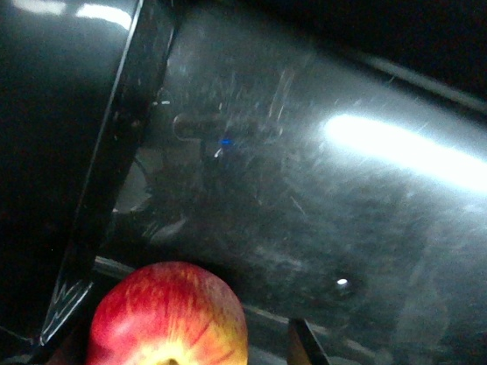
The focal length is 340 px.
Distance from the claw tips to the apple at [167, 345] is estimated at 0.035 metres.
